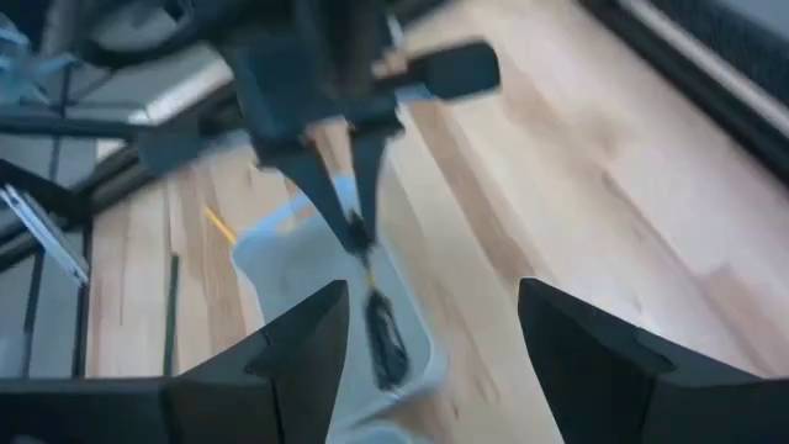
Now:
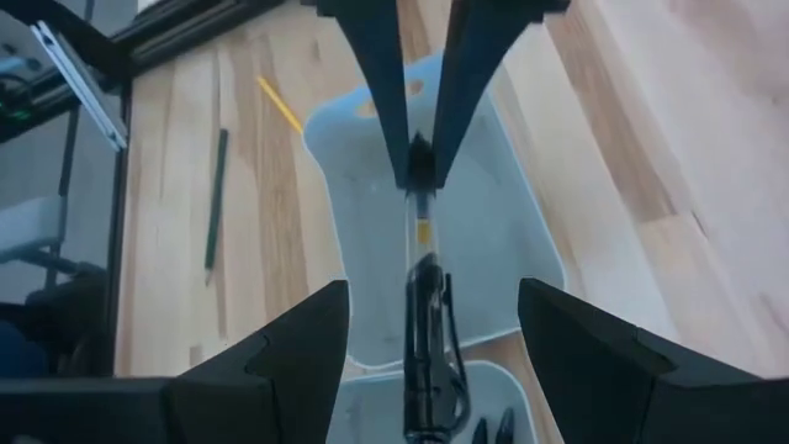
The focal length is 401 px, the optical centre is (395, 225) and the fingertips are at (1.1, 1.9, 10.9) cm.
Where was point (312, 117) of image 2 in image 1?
[240, 238]
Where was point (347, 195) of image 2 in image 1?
[275, 293]
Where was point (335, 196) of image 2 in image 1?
[265, 301]
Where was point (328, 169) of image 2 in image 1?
[258, 279]
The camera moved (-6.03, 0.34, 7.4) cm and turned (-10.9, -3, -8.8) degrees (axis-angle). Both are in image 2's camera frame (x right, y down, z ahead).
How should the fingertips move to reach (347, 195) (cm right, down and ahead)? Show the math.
Match in image 1: (275, 293)
Lens distortion: small
Without the rotation = (275, 293) rotated by (10.9, 3, 8.8) degrees = (296, 199)
Parallax in x = 296 - 347 = -51 px
Pixels from centre = 296 - 395 = -99 px
Depth = (focal length · move right - pixels from centre · move ahead) / parallax = (401 · (-6.03) - (-99) · 7.4) / (-51) = (-2418.03 - (-732.6)) / (-51) = -1685.43 / (-51) = 33.0 cm
Right of the camera = (x - centre x) · depth / focal length = (347 - 395) · 33.0 / 401 = -4.0 cm
Down from the camera = (y - centre y) · depth / focal length = (195 - 225) · 33.0 / 401 = -2.5 cm
From the fingertips = (right, down, depth) - fingertips = (-4.0, -2.5, 33.0) - (1.1, 1.9, 10.9) = (-5.1, -4.4, 22.1) cm
Between the fingers? no
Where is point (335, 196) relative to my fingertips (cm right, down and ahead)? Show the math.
Match in image 1: (265, 301)
Lens distortion: small
Without the rotation = (265, 301) rotated by (10.9, 3, 8.8) degrees = (285, 205)
Parallax in x = 285 - 335 = -50 px
Pixels from centre = 285 - 395 = -110 px
Depth = (focal length · move right - pixels from centre · move ahead) / parallax = (401 · (-6.03) - (-110) · 7.4) / (-50) = (-2418.03 - (-814)) / (-50) = -1604.03 / (-50) = 32.1 cm
Right of the camera = (x - centre x) · depth / focal length = (335 - 395) · 32.1 / 401 = -4.8 cm
Down from the camera = (y - centre y) · depth / focal length = (196 - 225) · 32.1 / 401 = -2.3 cm
From the fingertips = (right, down, depth) - fingertips = (-4.8, -2.3, 32.1) - (1.1, 1.9, 10.9) = (-5.9, -4.2, 21.2) cm
Between the fingers? no
